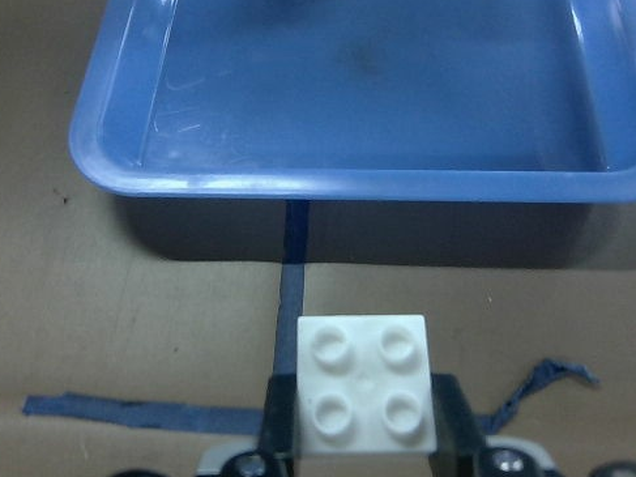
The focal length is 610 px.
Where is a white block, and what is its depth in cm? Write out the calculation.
Location: (362, 365)
Endpoints: (365, 317), (367, 453)
Apparent span = √((367 − 365)² + (453 − 317)²) = 136 px
Physical span ≈ 3.1 cm
Depth = focal length × physical span ÷ apparent span = 610 × 3.1 ÷ 136 = 13.9 cm
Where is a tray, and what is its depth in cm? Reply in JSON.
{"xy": [481, 63], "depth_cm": 31.3}
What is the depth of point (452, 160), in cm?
28.4
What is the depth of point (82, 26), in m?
0.34
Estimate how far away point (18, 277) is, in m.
0.27
